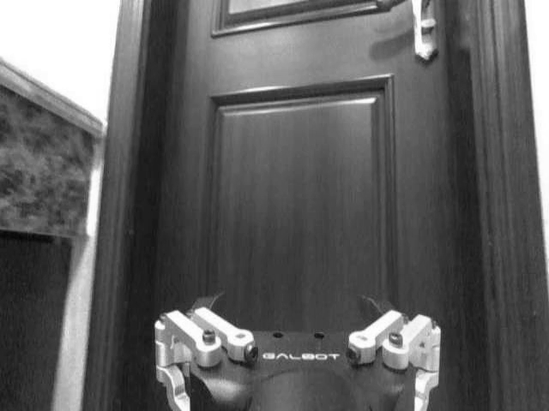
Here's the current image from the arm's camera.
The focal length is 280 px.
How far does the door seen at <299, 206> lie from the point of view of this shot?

65.1 cm.

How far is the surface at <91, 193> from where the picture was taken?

64.3 cm.

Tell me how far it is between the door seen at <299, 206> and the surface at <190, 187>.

28.6 cm.

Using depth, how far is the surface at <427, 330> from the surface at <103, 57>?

81.9 cm.

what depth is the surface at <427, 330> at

14.6 cm.

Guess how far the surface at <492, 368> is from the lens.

44.4 cm.

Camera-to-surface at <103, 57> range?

69.1 cm.

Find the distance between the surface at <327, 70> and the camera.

67.1 cm.

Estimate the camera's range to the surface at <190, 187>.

71.7 cm.

